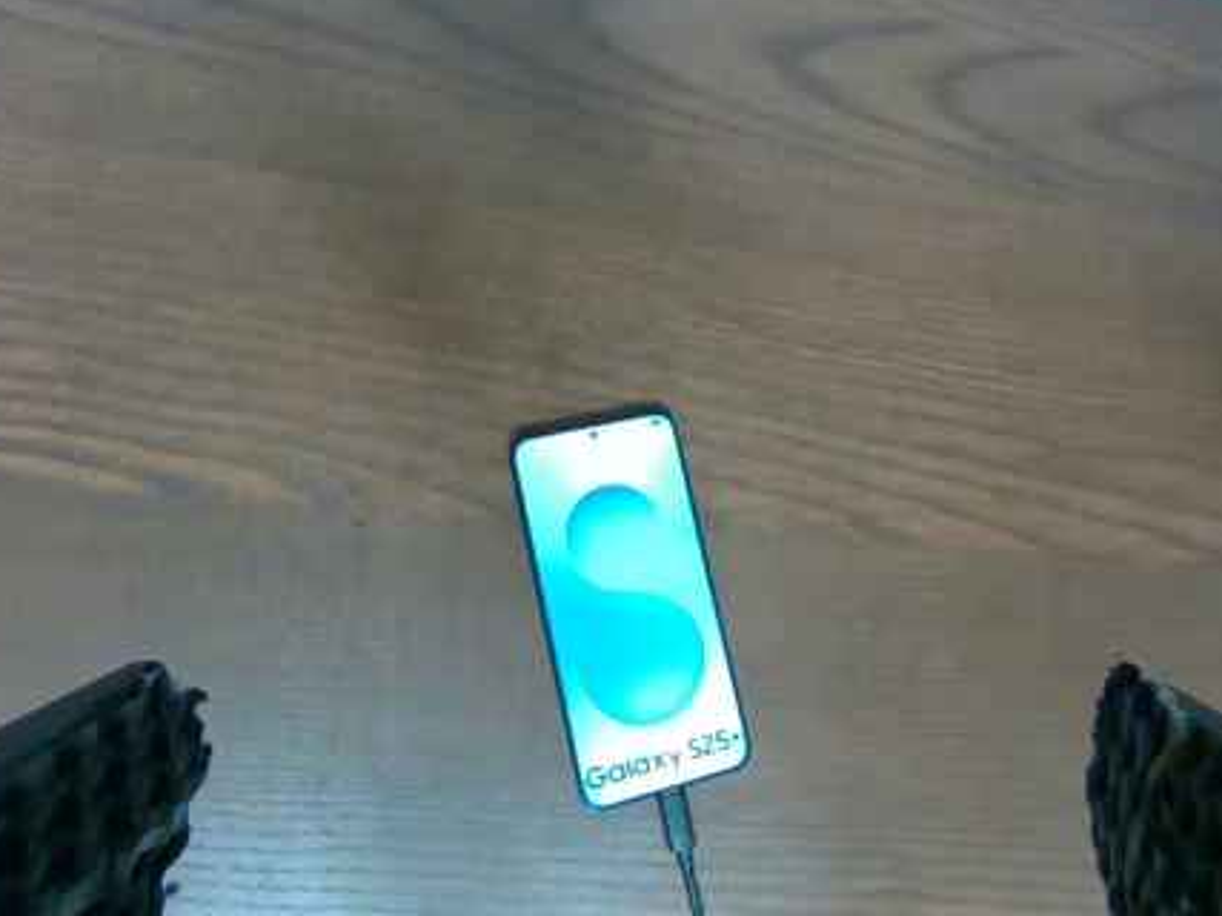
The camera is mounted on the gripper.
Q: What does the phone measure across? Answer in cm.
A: The real-world width of the phone is close to 7.4 cm.
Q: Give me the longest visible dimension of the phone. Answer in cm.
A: The longest measurement of the phone is around 16.1 cm.
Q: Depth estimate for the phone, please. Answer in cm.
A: In camera coordinates, the phone has a depth of 38.9 cm.
